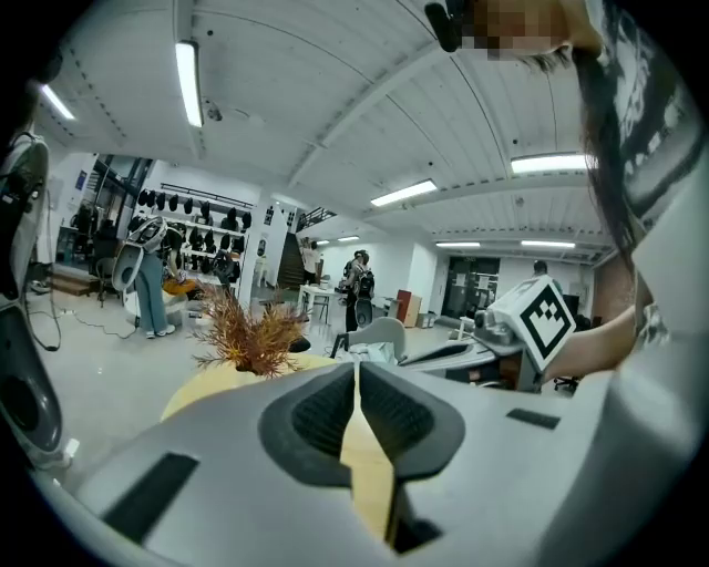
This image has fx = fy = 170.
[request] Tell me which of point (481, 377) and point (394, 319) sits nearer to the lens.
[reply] point (481, 377)
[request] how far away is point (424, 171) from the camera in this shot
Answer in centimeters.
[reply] 218cm
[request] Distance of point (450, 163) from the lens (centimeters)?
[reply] 185cm
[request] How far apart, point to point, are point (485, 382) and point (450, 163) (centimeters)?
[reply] 273cm
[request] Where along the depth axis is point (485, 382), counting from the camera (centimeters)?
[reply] 12cm
